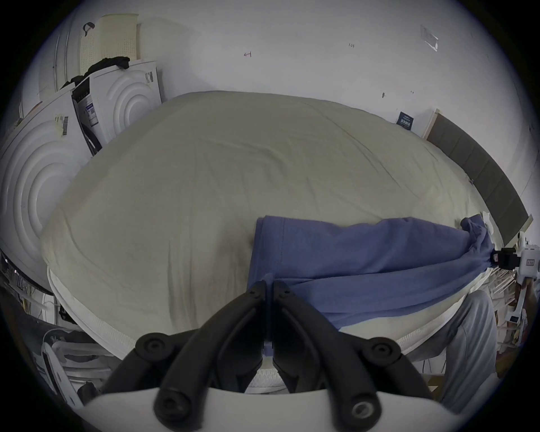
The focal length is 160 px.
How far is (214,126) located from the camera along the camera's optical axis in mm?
355

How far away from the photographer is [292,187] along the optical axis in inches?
8.91

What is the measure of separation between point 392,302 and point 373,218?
12.6 centimetres

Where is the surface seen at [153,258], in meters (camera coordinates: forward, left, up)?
(0.144, 0.130, -0.046)

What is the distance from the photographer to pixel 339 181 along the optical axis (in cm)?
24.6

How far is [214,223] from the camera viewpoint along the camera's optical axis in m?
0.18

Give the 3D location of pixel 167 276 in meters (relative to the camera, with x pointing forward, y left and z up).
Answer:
(0.135, 0.106, -0.062)

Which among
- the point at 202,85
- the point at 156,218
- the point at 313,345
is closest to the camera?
the point at 313,345

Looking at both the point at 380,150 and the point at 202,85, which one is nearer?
the point at 380,150

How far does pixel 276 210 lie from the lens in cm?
19.7

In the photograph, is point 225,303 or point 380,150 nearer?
point 225,303

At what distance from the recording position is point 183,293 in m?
0.13

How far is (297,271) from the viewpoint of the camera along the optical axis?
0.419 ft

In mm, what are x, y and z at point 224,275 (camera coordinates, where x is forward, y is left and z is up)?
(144, 44, -57)

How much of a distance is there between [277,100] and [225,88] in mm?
502

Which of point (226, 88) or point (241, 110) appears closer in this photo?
point (241, 110)

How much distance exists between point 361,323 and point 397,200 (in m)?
0.23

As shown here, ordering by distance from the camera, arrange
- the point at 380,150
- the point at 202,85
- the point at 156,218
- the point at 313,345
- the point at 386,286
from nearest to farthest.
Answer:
the point at 313,345 → the point at 386,286 → the point at 156,218 → the point at 380,150 → the point at 202,85

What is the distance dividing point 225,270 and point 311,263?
0.267 ft

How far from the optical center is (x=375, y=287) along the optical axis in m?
0.12

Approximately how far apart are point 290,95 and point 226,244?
1.08 m

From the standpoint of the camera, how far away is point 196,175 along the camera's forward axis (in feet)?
0.75

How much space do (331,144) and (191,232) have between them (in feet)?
1.11
